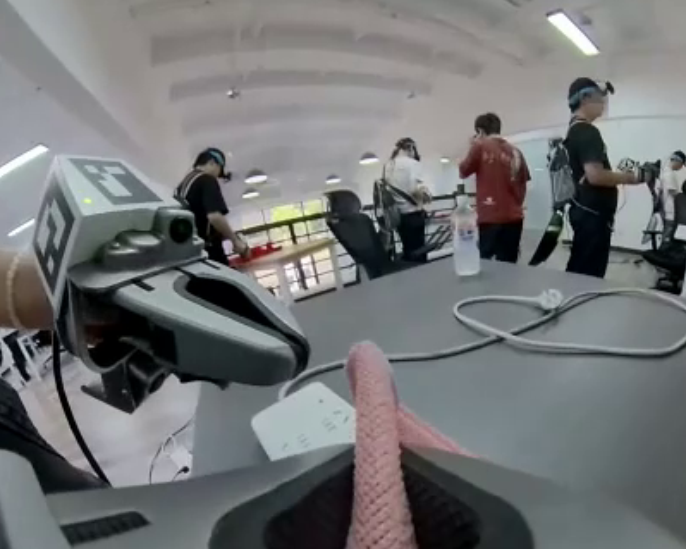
How far off is the cloth at 370,391 from whoever took this picture? Reply in plain English.
That's 104 millimetres.

Estimate the distance between the camera and the spot at pixel 454,334. Reply in plain English.
The spot at pixel 454,334 sits about 356 millimetres away.

I'd like to know the distance between the cloth at 370,391 and the spot at pixel 497,474. Reply in plain English.
That's roughly 61 millimetres.

What's the 3D distance the spot at pixel 542,320 to the power strip at 305,420? Reply in plain English.
Just about 367 millimetres.

From the camera's point of view, is the power strip at 305,420 or the spot at pixel 497,474 farther away? Reply in plain English.
The power strip at 305,420 is deeper.

